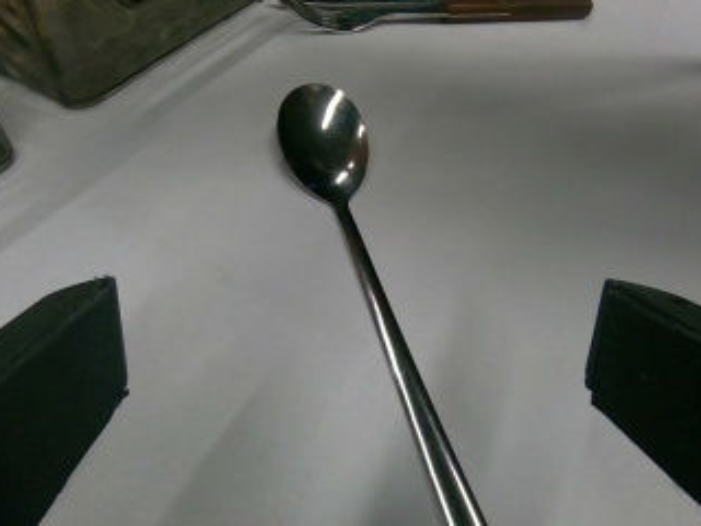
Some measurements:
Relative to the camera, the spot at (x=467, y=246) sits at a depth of 177 mm.
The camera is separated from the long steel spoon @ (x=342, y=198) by 181 mm.
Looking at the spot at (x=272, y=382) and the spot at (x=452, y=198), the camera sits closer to the spot at (x=272, y=382).
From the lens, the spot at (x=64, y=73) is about 182 mm away.
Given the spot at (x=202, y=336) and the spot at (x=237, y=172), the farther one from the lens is the spot at (x=237, y=172).
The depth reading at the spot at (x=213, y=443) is 122 mm.
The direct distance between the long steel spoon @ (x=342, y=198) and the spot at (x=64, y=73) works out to 123 mm.
